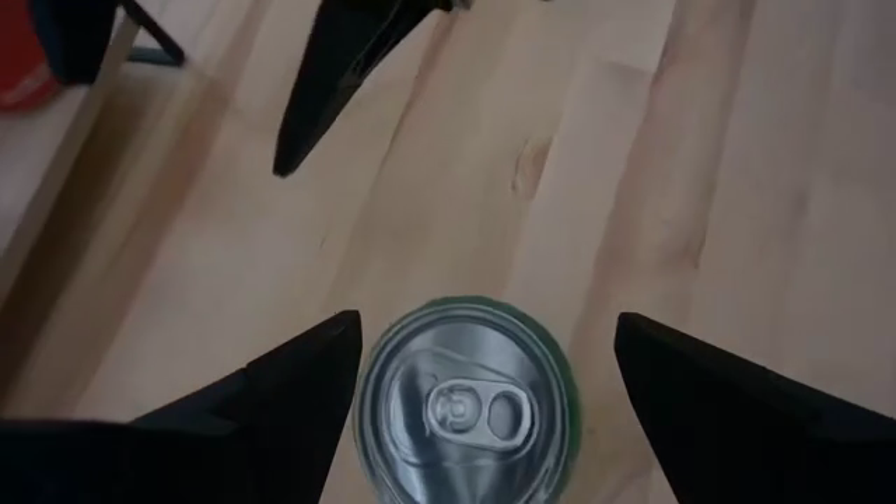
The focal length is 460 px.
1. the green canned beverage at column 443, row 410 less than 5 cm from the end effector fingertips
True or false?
true
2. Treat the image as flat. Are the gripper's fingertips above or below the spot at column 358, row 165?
The gripper's fingertips appear below the spot at column 358, row 165 in the image.
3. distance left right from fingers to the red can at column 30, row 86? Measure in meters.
I'd say 0.232 m left.
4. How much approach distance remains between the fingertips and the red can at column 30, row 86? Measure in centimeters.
15.5 cm ahead.
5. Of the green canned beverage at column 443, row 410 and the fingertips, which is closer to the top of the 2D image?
The fingertips are closer to the top edge than the green canned beverage at column 443, row 410.
